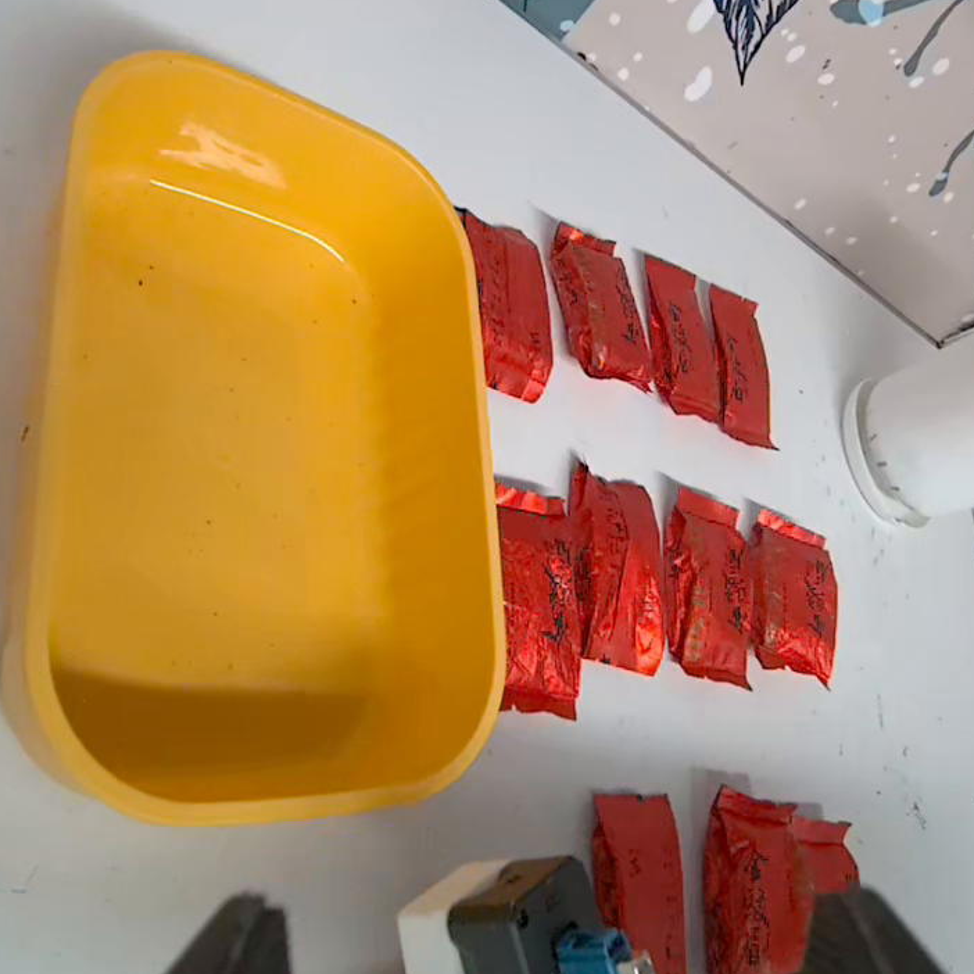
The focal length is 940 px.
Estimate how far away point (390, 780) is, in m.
0.31
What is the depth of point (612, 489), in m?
0.51
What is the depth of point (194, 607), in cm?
33.4
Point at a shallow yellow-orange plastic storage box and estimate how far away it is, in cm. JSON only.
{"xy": [253, 633], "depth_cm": 34.6}
